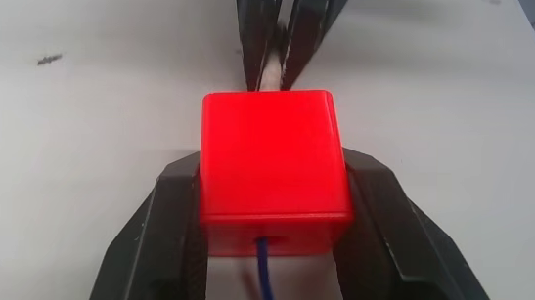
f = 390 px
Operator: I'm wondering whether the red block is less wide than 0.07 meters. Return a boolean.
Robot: true
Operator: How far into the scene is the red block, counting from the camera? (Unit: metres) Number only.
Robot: 0.075
